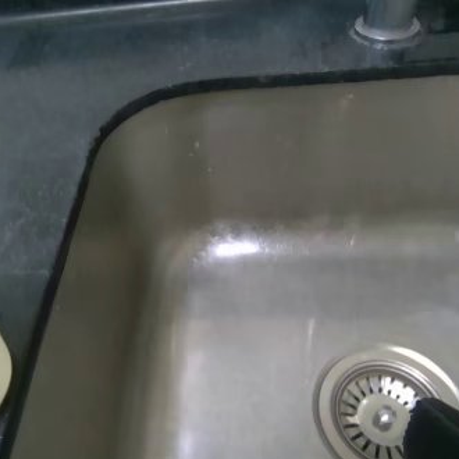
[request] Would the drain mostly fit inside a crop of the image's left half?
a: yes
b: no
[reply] b
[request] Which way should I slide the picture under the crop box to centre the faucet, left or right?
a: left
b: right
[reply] a
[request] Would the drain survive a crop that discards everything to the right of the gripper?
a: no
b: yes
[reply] a
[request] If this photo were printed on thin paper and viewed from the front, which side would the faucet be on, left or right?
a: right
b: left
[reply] a
